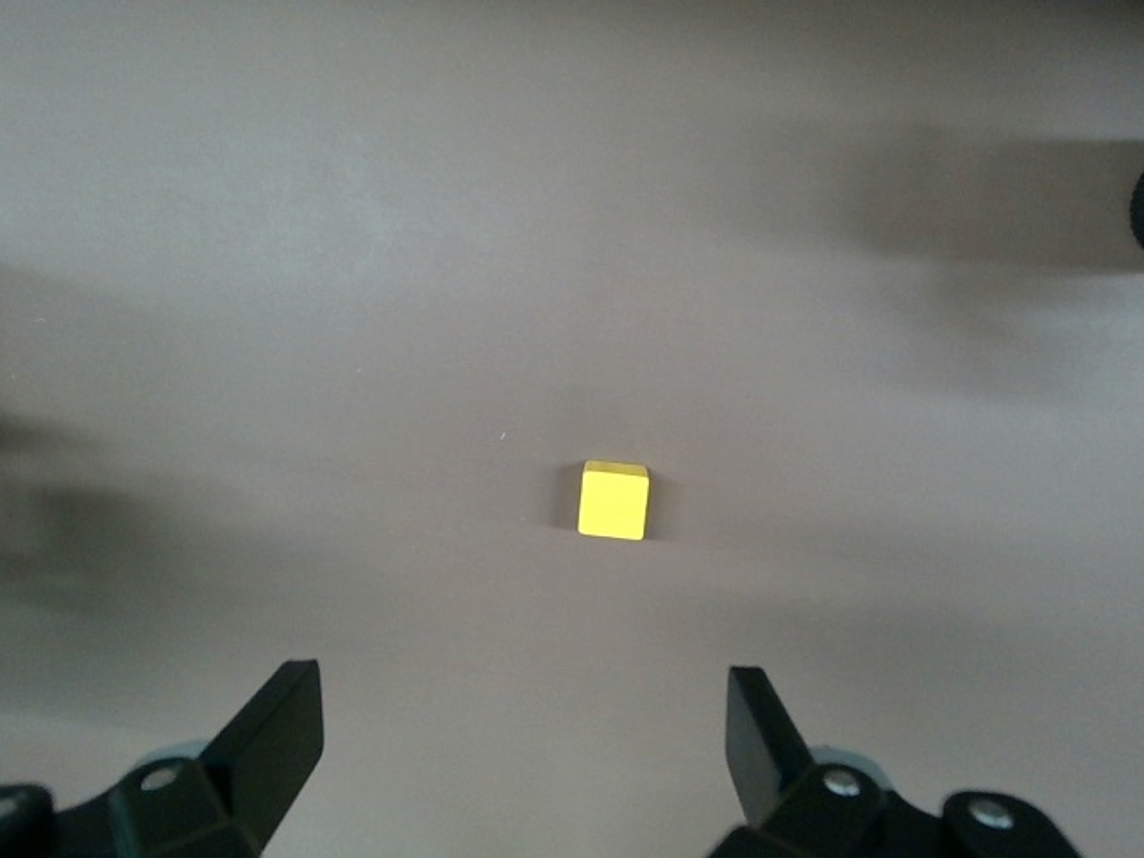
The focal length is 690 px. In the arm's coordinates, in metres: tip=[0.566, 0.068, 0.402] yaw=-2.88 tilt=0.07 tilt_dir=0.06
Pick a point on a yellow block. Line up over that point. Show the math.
Yellow block: pixel (614, 492)
Where the gripper would land: (594, 454)
Offset right in the image ≈ 0.016 m
Offset up in the image ≈ -0.022 m
Image right, in the arm's axes = (cos(yaw), sin(yaw)) = (cos(-2.88), sin(-2.88)) = (-0.966, -0.259)
Image up, in the arm's axes = (-sin(yaw), cos(yaw)) = (0.259, -0.966)
Move = offset right × image right + offset up × image up = 0.016 × (-0.966, -0.259) + (-0.022) × (0.259, -0.966) = (-0.021, 0.017) m
New position = tip + move = (0.566, 0.068) + (-0.021, 0.017) = (0.545, 0.085) m
Distance to move = √((-0.021)² + 0.017²) = 0.027 m
Lined up already (within 0.02 m)? 0.027 ≥ 0.02, so no
